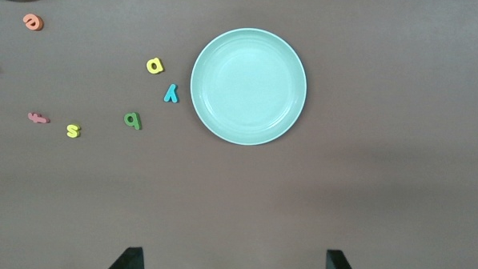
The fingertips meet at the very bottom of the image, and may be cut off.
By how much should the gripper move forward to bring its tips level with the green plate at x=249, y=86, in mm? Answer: The remaining forward travel before the fingers are even with the green plate at x=249, y=86 is 404 mm.
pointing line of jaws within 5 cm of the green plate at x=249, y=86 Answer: nope
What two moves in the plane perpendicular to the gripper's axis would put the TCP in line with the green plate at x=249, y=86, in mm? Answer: To line the gripper up with the green plate at x=249, y=86 in its own frame, it should move 1 mm left and 115 mm up.
